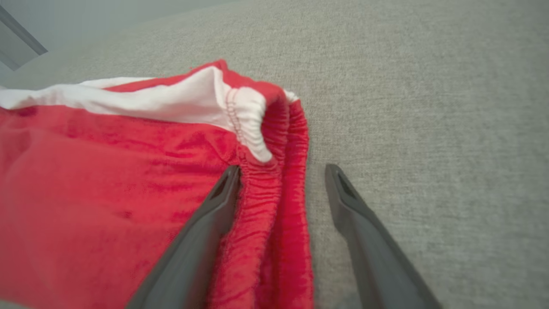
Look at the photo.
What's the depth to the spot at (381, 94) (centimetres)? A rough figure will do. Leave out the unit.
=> 11
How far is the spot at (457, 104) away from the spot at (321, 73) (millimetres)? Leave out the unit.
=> 73
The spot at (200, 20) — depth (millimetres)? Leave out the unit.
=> 229
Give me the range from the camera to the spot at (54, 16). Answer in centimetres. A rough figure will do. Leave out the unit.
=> 62
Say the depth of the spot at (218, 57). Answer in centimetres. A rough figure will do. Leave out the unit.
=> 17
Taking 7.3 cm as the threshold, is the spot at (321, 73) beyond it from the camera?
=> yes
